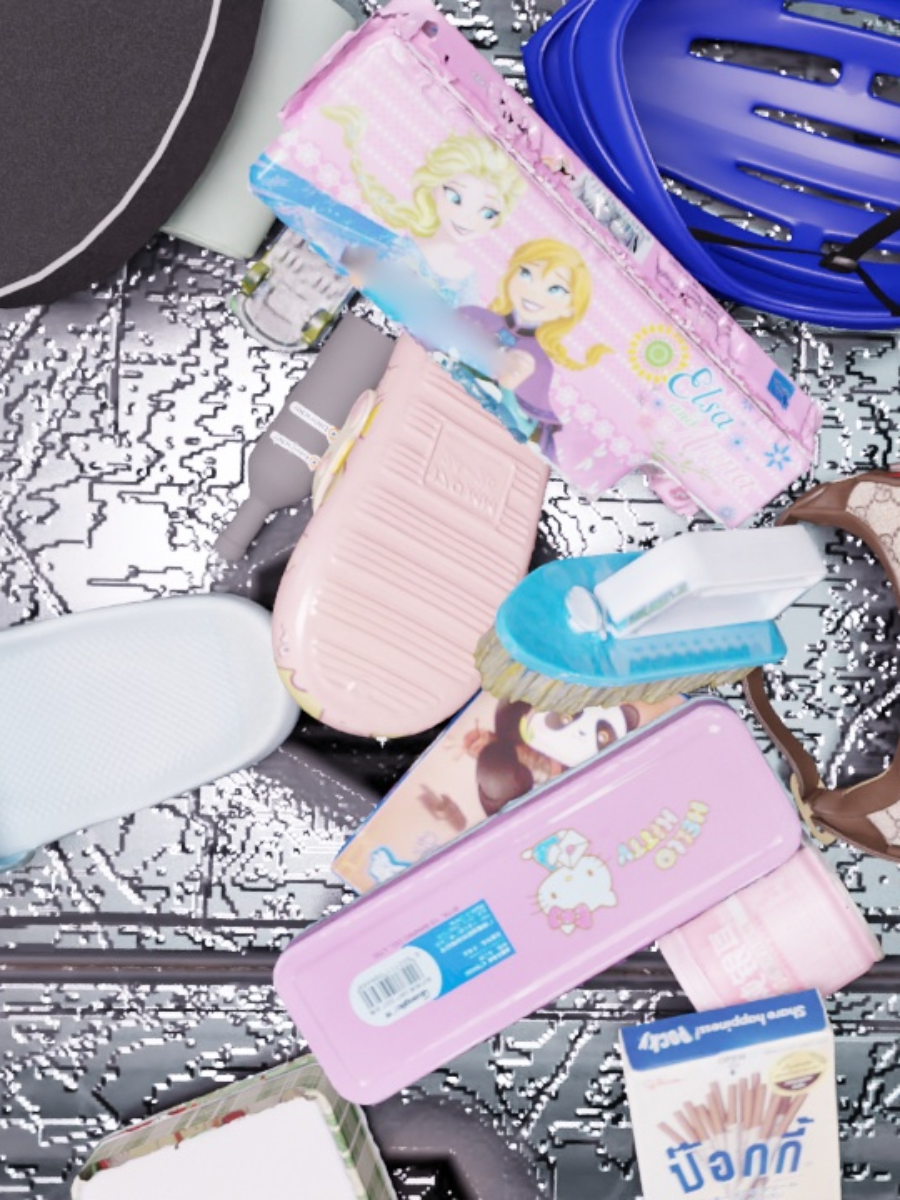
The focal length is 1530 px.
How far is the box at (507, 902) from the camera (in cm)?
61.1
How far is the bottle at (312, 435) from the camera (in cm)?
63.3
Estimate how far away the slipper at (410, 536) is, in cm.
61.8
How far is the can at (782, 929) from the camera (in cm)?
63.8
